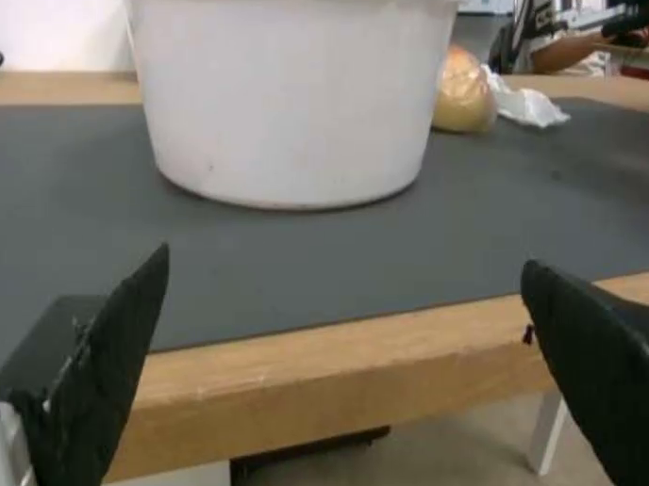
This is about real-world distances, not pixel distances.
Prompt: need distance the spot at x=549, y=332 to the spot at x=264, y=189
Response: Approximately 0.182 meters.

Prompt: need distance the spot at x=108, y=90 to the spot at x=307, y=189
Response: Approximately 0.431 meters.

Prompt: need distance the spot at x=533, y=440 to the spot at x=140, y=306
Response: Approximately 1.407 meters.

